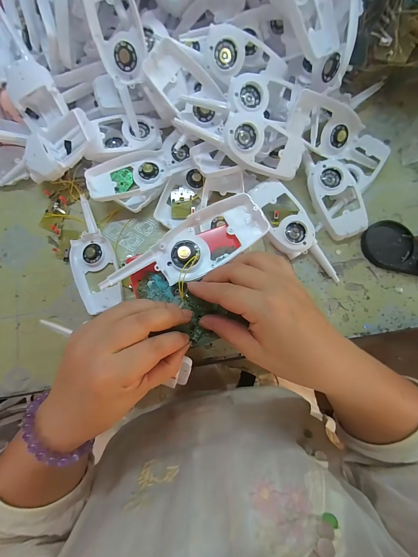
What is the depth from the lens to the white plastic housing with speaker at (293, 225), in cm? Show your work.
Edge pixels: (276, 180), (334, 281)
Physical span across the view ~ 15.9 cm
Span in pixels = sqrt((334 - 276)**2 + (281 - 180)**2) = 116 px
Focal length ~ 240 px
Distance = focal length * physical span / span in pixels = 240 * 15.9 / 116 = 32.9 cm
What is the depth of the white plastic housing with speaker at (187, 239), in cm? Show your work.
Edge pixels: (103, 288), (244, 192)
Physical span across the view ~ 16.7 cm
Span in pixels = sqrt((244 - 103)**2 + (288 - 192)**2) = 171 px
Distance = focal length * physical span / span in pixels = 240 * 16.7 / 171 = 23.4 cm
